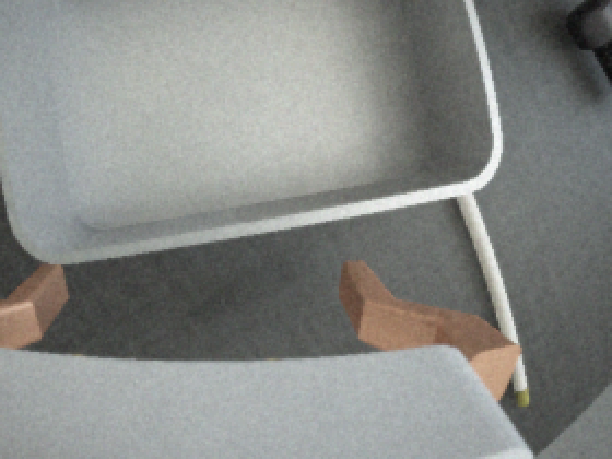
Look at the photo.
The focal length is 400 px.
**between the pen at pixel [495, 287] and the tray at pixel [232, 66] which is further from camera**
the pen

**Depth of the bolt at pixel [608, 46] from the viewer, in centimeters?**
That's 14.5 cm.

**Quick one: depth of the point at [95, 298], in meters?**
It's roughly 0.138 m from the lens.

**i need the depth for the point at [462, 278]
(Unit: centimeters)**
The camera is 16.7 cm from the point at [462, 278].

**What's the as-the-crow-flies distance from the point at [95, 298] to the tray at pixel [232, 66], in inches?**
Estimated: 4.1 in.

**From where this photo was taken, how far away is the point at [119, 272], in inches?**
Approximately 5.4 in.

